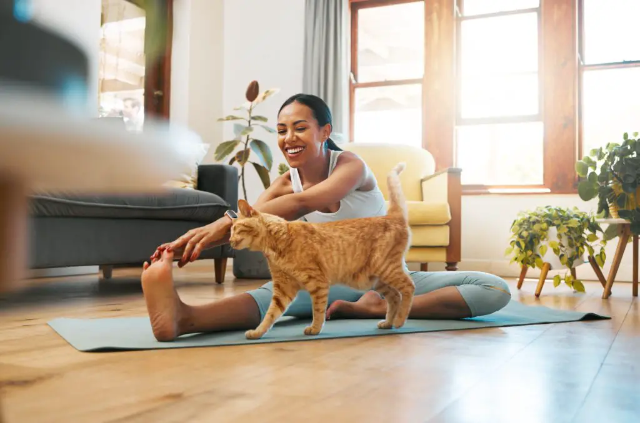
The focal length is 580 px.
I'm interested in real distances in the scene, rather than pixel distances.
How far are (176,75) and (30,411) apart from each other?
180 inches

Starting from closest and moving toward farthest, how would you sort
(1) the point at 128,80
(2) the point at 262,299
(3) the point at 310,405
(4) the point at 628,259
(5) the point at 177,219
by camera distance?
(3) the point at 310,405 < (2) the point at 262,299 < (1) the point at 128,80 < (5) the point at 177,219 < (4) the point at 628,259

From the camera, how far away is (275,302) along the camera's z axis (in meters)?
1.47

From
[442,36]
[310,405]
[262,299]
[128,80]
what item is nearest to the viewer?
[310,405]

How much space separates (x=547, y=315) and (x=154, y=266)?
4.46 ft

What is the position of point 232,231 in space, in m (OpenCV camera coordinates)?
(-0.22, 0.05, 1.42)

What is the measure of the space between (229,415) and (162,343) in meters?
0.64

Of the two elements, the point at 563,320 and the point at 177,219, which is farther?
the point at 177,219

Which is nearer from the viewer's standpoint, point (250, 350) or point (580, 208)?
point (250, 350)

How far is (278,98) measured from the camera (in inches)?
206

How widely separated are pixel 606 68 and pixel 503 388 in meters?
4.04

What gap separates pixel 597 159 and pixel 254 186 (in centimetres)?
301

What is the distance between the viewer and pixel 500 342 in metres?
1.49

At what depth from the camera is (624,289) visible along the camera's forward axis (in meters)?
3.35

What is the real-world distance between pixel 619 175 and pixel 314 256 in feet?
7.00

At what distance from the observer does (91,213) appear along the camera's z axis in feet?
8.27

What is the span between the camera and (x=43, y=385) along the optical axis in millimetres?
1007

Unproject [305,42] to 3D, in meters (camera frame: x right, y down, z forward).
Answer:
(-0.13, -1.48, 5.04)

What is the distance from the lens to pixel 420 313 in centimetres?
181

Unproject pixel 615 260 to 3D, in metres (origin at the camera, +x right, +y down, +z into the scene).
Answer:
(1.49, 0.25, 2.91)

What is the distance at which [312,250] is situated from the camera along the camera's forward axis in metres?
1.43

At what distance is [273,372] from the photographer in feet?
3.68

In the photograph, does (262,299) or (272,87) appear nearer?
(262,299)
